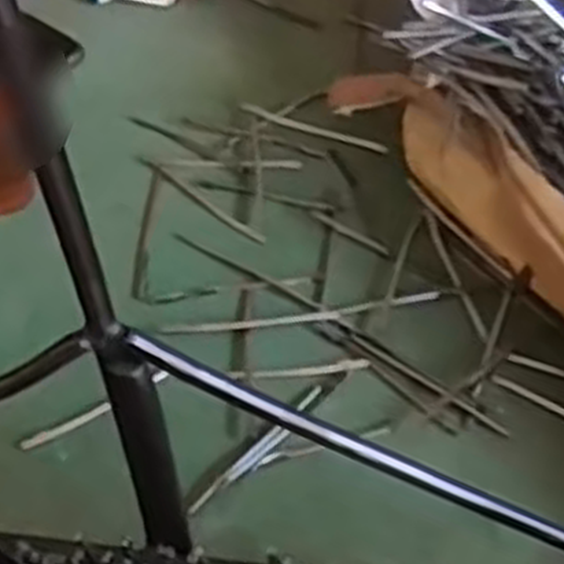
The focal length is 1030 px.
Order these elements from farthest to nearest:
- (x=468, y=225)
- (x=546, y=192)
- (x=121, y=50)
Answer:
1. (x=121, y=50)
2. (x=468, y=225)
3. (x=546, y=192)

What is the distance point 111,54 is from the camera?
76.9cm

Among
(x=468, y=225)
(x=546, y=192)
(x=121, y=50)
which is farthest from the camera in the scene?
(x=121, y=50)

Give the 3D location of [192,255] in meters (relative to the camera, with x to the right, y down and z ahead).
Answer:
(-0.056, -0.016, 0.645)

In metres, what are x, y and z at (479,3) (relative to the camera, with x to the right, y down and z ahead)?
(0.126, -0.179, 0.671)

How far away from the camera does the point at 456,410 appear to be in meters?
0.564

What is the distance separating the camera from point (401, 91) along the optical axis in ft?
2.173

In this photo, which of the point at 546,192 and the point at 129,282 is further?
the point at 129,282

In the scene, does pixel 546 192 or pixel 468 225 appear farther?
pixel 468 225

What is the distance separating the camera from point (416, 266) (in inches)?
24.80

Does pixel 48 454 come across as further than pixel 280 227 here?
No

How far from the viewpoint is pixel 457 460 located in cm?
56.0

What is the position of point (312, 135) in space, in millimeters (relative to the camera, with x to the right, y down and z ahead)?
(20, -99, 703)

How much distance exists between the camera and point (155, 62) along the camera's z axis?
76.5cm

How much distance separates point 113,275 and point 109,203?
0.065 meters

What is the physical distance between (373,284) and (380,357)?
5.1 centimetres

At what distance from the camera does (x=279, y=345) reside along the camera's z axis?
0.597 metres

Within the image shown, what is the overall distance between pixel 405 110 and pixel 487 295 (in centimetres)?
13.6

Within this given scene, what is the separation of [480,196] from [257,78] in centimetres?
22.3

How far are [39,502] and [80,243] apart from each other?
0.312 metres

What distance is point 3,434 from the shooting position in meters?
0.560

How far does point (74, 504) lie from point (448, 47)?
0.343 metres

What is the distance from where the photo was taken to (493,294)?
2.010ft
